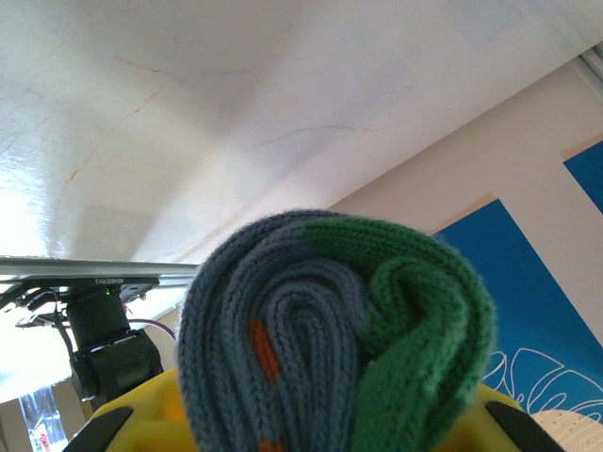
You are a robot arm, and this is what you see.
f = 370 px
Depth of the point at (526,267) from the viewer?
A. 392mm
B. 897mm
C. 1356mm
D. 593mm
D. 593mm
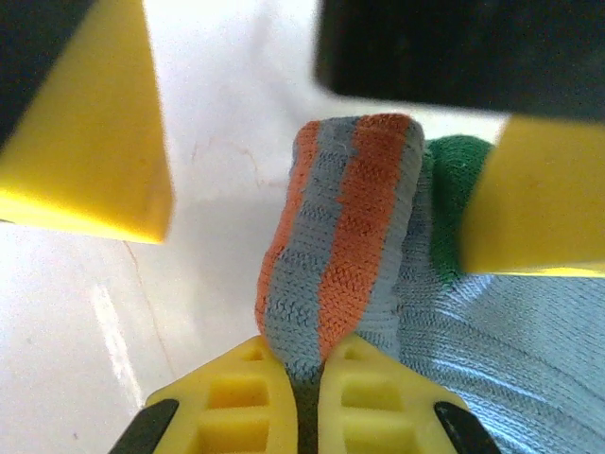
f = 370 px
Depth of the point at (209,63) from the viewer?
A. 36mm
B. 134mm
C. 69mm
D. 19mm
B. 134mm
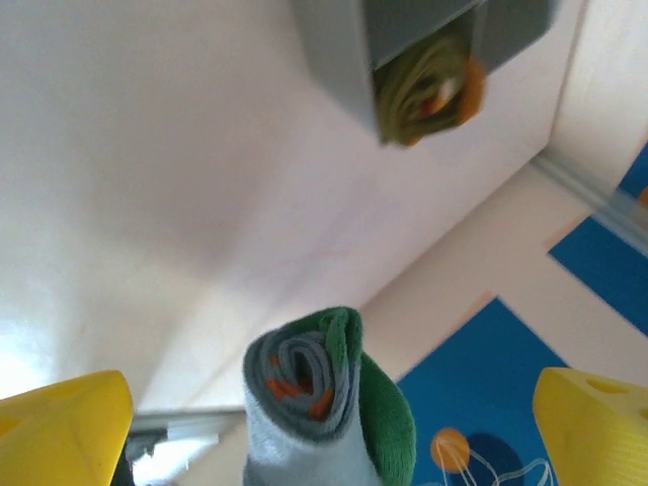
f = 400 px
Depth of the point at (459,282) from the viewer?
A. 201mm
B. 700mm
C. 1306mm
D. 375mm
B. 700mm
